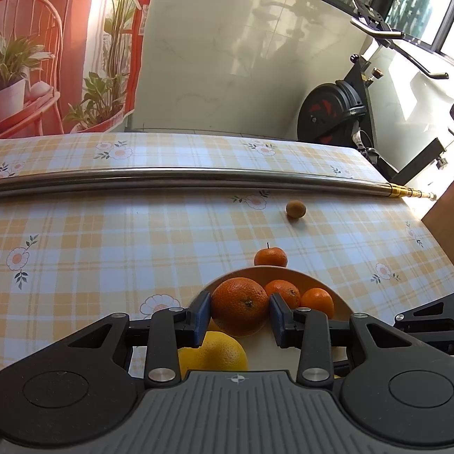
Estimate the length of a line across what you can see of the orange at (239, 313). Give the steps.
Physical size ≈ 3.4 cm
Endpoints: (239, 277), (239, 336)
Apparent size = 336 - 277 = 59 px
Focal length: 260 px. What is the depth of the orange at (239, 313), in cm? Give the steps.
Distance = focal length · physical size / apparent size = 260 · 3.4 / 59 = 15.0 cm
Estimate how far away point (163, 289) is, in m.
0.249
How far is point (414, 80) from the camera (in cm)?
93.6
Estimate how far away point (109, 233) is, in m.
0.272
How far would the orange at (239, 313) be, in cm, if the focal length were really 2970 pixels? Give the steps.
Distance = focal length · physical size / apparent size = 2970 · 3.4 / 59 = 171.2 cm
